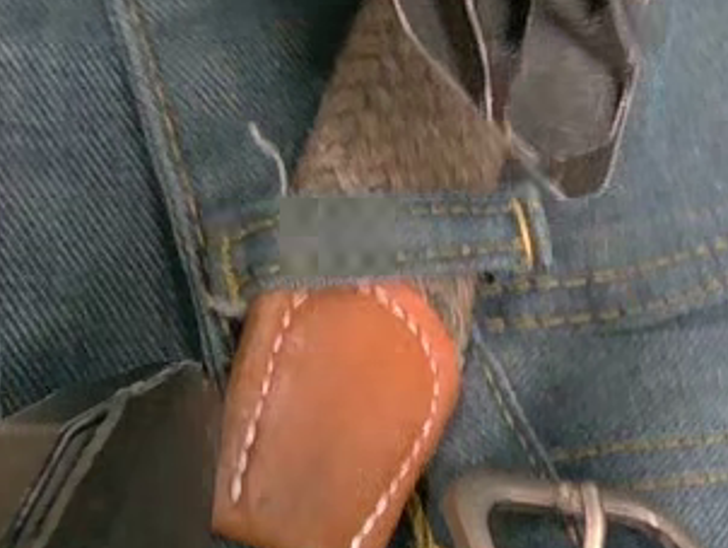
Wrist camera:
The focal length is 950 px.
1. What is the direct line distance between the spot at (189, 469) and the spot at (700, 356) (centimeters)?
around 8.6 centimeters
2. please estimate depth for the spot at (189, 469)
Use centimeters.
around 9.3 centimeters
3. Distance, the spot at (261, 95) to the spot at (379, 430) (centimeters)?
around 5.3 centimeters
